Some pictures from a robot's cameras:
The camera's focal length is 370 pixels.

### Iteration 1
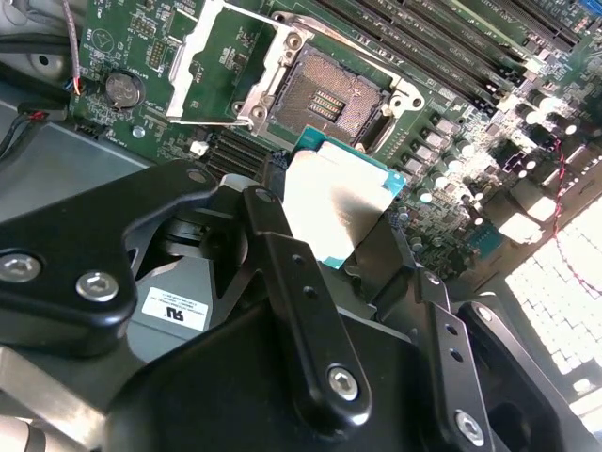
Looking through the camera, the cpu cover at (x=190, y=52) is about 6 in away.
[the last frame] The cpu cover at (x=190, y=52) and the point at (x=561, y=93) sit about 8 in from each other.
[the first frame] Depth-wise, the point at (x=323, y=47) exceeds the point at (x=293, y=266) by 5 in.

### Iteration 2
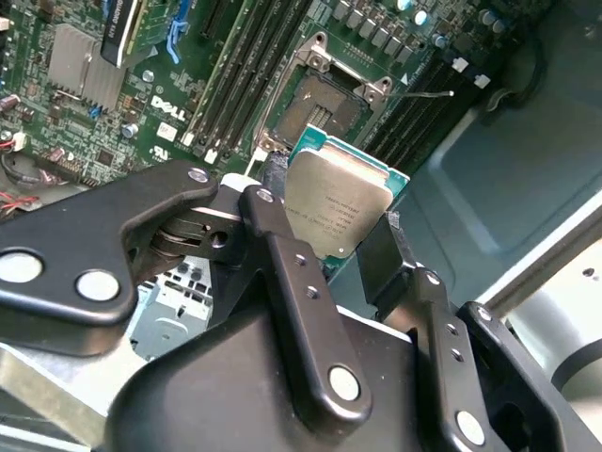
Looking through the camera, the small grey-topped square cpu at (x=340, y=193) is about 6 in away.
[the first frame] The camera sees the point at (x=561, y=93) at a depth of 9 in.
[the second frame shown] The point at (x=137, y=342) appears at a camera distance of 12 in.
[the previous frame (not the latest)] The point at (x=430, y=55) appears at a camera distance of 8 in.
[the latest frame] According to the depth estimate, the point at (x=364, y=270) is 6 in from the camera.
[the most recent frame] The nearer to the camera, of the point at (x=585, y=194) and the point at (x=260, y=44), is the point at (x=585, y=194).
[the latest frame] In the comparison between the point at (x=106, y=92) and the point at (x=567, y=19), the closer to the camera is the point at (x=567, y=19).
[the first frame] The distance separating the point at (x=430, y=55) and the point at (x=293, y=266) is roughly 7 in.
